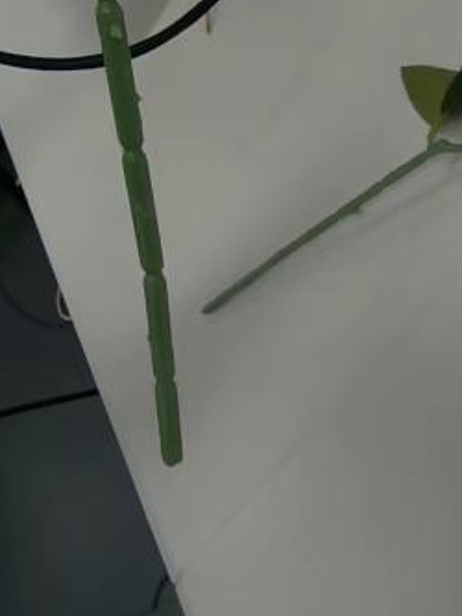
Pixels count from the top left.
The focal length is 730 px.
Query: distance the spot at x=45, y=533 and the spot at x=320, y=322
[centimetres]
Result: About 171.4 centimetres
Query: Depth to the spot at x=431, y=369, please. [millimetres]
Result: About 360 millimetres
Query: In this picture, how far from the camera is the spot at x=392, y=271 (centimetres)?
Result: About 38.8 centimetres
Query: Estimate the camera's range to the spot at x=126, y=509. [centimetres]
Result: About 173.9 centimetres
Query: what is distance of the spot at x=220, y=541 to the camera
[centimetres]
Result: About 44.0 centimetres
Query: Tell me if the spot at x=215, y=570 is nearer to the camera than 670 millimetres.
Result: Yes
